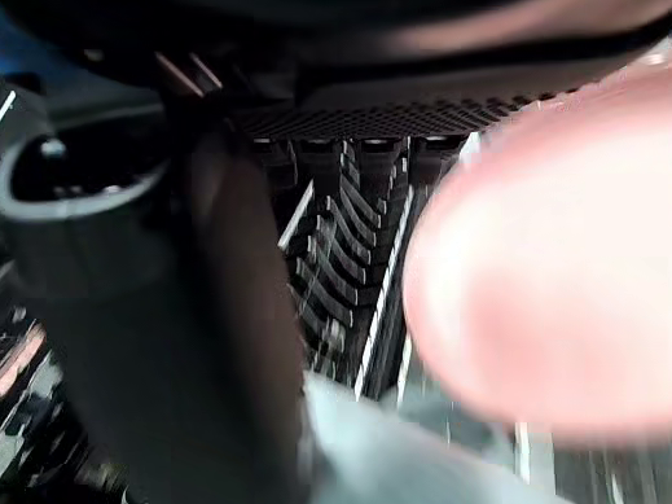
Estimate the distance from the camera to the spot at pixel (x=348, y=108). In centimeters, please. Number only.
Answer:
6.3
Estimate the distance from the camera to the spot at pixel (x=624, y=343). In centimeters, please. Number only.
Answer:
18.2
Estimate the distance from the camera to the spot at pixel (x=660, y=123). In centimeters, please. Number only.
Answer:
18.2
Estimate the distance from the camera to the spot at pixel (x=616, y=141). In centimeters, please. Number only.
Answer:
19.4
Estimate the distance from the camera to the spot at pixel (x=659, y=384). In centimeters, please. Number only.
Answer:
17.1
